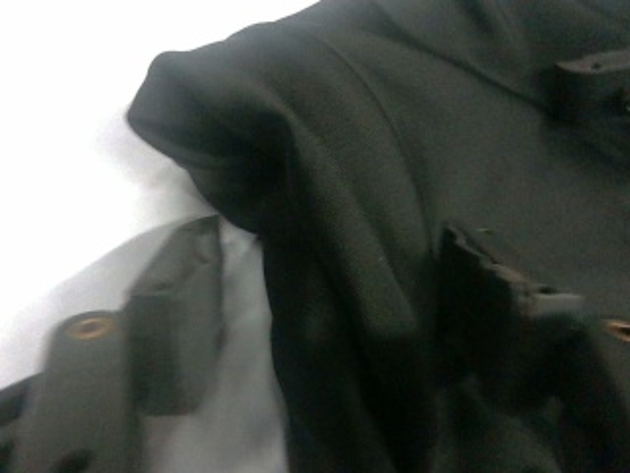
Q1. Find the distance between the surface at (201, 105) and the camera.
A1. 8.8 cm

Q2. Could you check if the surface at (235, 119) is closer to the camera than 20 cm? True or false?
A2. true

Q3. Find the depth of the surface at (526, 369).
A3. 7.5 cm

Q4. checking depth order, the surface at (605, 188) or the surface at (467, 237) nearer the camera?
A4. the surface at (467, 237)

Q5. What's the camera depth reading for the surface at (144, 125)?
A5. 8.9 cm

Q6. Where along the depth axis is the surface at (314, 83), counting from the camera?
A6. 9.9 cm

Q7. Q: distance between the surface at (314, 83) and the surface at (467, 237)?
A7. 4.9 cm

